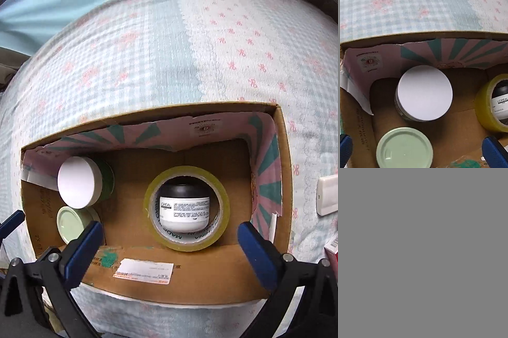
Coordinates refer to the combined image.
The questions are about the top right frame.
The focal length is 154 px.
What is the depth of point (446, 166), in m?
0.20
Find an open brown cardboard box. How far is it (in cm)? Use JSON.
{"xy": [443, 129], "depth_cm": 22.6}
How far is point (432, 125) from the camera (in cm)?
22.5
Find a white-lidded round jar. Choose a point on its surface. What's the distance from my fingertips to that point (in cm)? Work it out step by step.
Where the fingertips would meet: pixel (416, 140), depth: about 13.1 cm
White-lidded round jar: pixel (425, 96), depth: about 17.7 cm
Ahead = object depth - fingertip depth = 17.7 - 13.1 = 4.6 cm
Right of the fingertips: about 1.0 cm
Down from the fingertips: about -3.9 cm
Total distance = sqrt(ahead^2 + right^2 + down^2) = sqrt(4.6^2 + 1.0^2 + (-3.9)^2) = 6.1 cm
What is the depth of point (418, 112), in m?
0.17
